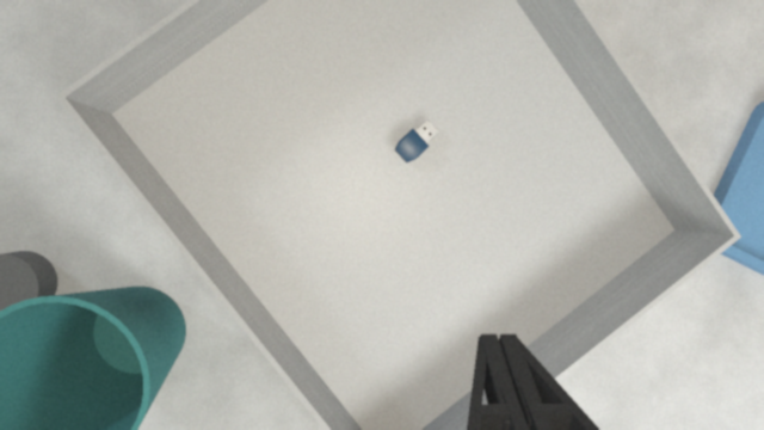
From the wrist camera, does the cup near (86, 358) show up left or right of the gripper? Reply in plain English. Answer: Relative to the gripper, the cup near (86, 358) is on the left.
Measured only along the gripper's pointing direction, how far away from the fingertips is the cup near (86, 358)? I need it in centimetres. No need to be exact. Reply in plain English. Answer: The fingertips would draw even with the cup near (86, 358) after a forward move of 13 cm.
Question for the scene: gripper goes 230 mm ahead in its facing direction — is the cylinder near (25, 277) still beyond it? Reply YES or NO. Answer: NO
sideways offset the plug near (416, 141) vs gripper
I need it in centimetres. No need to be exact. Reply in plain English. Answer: Compared with the fingertips, the plug near (416, 141) sits off to the side by 1 cm left.
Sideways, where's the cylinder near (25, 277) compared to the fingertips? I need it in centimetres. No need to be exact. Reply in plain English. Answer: The left/right gap between the gripper fingers and the cylinder near (25, 277) measures 26 cm left.
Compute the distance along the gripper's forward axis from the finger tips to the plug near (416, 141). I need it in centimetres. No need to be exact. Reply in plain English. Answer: Counting only the direction the gripper points, the plug near (416, 141) is ahead of the jaw tips by 21 cm.
